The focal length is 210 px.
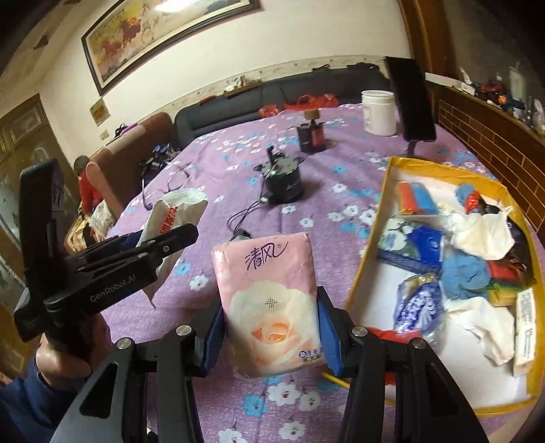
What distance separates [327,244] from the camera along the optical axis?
0.241 meters

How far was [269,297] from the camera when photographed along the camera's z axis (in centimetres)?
9.8

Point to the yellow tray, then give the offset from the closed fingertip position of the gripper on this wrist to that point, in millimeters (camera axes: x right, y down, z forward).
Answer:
(371,235), offset (94, -36, 48)

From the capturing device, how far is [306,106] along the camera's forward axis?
3.455ft

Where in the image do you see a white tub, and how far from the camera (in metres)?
(378, 112), 0.373 metres

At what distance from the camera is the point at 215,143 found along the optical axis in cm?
65.6

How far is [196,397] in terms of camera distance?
0.144 m

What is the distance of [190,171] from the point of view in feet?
1.663

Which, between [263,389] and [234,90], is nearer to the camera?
[263,389]

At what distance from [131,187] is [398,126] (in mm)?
1597

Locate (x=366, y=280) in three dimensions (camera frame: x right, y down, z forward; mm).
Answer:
(97, 45, 190)

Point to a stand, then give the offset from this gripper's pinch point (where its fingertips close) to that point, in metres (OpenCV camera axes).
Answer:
[411,102], offset (0.240, -0.261, 0.108)

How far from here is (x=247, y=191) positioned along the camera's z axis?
1.206 feet

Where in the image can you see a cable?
(245,212)

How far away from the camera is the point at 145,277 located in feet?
0.360

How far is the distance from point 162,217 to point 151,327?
0.475 ft

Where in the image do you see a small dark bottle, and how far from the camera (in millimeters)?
(312, 134), 381 millimeters

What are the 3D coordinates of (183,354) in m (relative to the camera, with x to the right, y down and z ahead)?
(-0.031, 0.043, 0.063)

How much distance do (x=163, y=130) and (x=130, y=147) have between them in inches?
17.00

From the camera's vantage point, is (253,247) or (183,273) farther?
(183,273)

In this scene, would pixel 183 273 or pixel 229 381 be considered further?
pixel 183 273

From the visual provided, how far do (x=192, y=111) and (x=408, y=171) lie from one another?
1746mm
